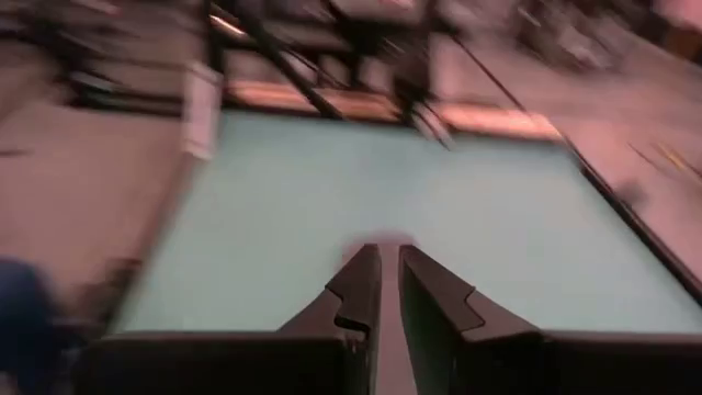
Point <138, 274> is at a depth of forty-one centimetres.
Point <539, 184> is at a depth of sixty-eight centimetres.
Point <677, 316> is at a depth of forty-seven centimetres.
